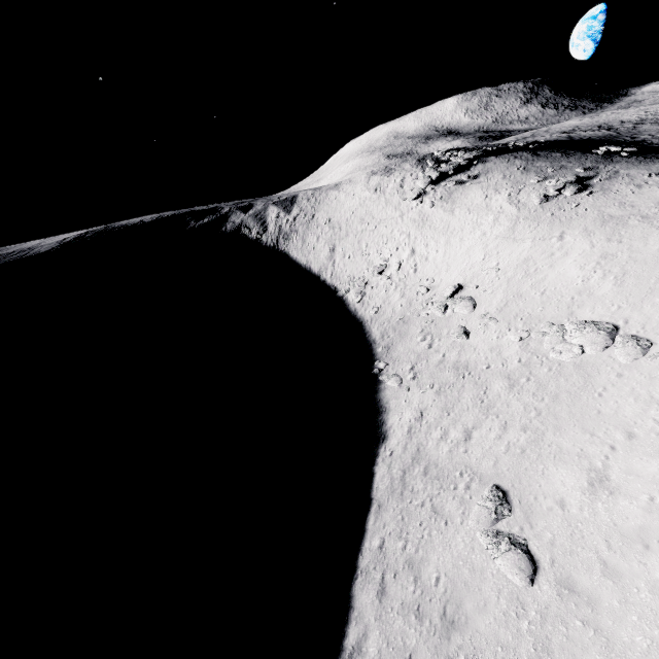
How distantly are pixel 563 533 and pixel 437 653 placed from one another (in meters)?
4.80

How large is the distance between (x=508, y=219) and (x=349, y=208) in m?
19.0

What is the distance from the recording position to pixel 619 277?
59.5ft

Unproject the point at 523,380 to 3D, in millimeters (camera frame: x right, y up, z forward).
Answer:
(9434, -2477, 16016)

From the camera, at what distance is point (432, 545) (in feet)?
35.6

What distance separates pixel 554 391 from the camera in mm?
14422

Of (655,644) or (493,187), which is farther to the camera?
(493,187)

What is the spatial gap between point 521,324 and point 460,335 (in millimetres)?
3578

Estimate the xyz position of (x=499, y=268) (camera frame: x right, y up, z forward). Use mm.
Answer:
(12914, 4643, 24969)

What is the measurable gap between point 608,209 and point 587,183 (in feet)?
18.4

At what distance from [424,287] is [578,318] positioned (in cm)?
1228

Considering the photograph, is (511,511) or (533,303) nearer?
(511,511)

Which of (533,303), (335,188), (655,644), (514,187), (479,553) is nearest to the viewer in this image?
(655,644)

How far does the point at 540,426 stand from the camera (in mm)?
13320

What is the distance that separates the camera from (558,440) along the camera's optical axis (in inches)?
486

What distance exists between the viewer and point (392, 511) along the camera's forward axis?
1277 cm

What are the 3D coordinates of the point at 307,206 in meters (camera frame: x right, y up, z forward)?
(-3.05, 16.98, 45.47)

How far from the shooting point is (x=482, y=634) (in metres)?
8.14

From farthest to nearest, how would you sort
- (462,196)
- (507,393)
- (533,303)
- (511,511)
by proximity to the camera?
(462,196)
(533,303)
(507,393)
(511,511)

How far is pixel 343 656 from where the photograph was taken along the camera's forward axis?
29.0 feet

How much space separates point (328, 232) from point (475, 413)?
30309 mm

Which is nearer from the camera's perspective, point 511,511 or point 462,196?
point 511,511

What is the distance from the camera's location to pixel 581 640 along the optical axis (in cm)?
726
